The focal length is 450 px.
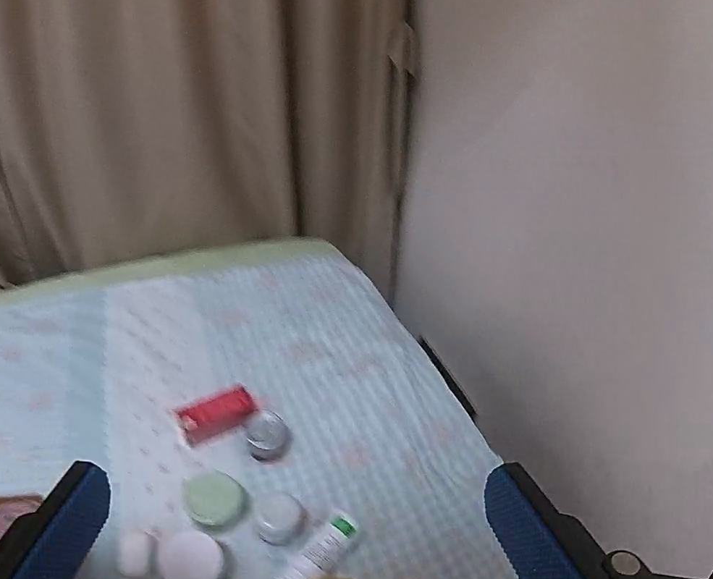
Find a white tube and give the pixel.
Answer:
(321, 552)

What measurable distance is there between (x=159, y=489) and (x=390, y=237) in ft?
2.381

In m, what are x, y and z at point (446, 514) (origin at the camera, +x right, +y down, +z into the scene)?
(0.114, 0.260, 0.467)

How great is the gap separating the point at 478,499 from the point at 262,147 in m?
0.737

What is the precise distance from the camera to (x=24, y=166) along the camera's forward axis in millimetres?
672

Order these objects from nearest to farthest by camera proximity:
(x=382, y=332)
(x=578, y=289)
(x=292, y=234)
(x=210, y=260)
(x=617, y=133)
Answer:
(x=617, y=133)
(x=578, y=289)
(x=382, y=332)
(x=210, y=260)
(x=292, y=234)

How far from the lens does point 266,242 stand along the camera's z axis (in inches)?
37.33

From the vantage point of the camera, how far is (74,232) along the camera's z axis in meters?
0.791

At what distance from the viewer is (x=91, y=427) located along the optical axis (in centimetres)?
49.9

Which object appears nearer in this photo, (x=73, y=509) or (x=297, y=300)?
(x=73, y=509)

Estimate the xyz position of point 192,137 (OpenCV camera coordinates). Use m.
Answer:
(-0.299, -0.294, 0.761)

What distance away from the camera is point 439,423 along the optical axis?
23.05 inches

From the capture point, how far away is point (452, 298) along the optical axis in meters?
0.857

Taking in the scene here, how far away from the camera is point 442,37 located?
70.3 cm

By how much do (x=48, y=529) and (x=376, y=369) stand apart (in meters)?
0.607

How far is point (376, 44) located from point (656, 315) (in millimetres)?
669

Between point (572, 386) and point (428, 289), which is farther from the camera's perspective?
point (428, 289)

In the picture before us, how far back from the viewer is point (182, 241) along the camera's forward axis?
877mm
